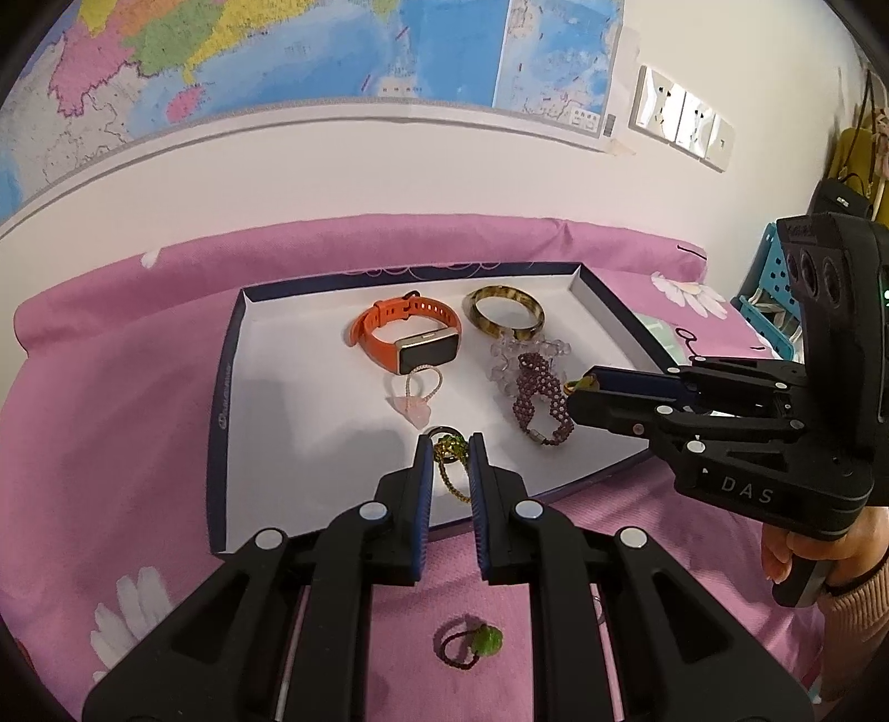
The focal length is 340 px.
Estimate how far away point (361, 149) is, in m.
0.250
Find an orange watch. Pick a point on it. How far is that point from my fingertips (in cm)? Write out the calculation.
Where the fingertips would meet: at (447, 447), depth ≈ 13.1 cm
Orange watch: at (433, 347), depth ≈ 20.8 cm
Forward = object depth - fingertip depth = 20.8 - 13.1 = 7.7 cm
Right of the fingertips ≈ -0.9 cm
Down from the fingertips ≈ -4.1 cm
Straight-line distance = sqrt(forward^2 + right^2 + down^2) = sqrt(7.7^2 + (-0.9)^2 + (-4.1)^2) = 8.8 cm
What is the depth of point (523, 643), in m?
0.110
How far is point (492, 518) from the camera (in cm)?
7.7
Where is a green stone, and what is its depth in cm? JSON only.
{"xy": [486, 637], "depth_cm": 10.5}
